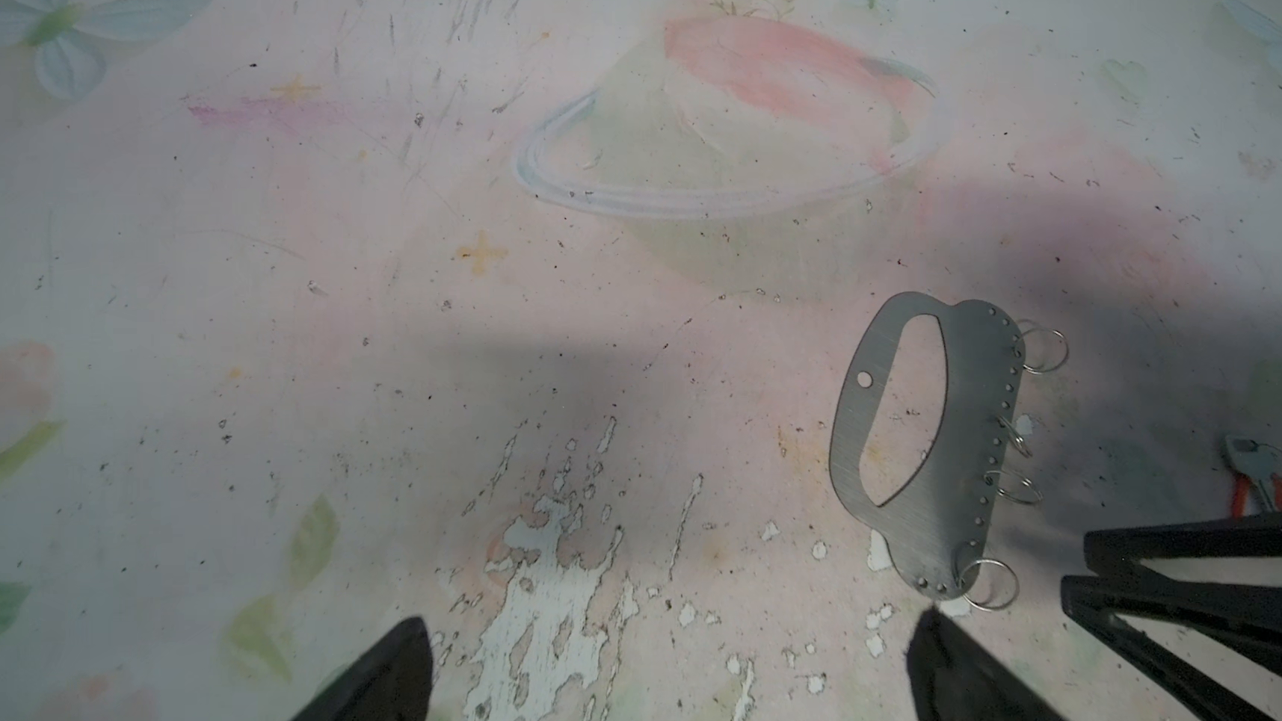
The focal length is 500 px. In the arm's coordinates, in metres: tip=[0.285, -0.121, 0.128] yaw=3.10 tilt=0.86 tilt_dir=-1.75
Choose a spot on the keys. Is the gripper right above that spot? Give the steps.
Keys: pixel (1255, 472)
Where the gripper would land: (613, 598)
Gap right in the picture ≈ 0.333 m
Gap up in the picture ≈ 0.054 m
Picture right, in the arm's axes = (cos(yaw), sin(yaw)) = (cos(3.10), sin(3.10)) = (-0.999, 0.042)
Picture up, in the arm's axes = (-sin(yaw), cos(yaw)) = (-0.042, -0.999)
Move = gap right * picture right + gap up * picture up = 0.333 * (-0.999, 0.042) + 0.054 * (-0.042, -0.999) = (-0.335, -0.040) m
Target = tip + move = (0.285, -0.121) + (-0.335, -0.040) = (-0.050, -0.161) m
Length of the move = sqrt((-0.335)^2 + (-0.040)^2) = 0.337 m
Lined up (within 0.02 m)? 0.337 >= 0.02, so no
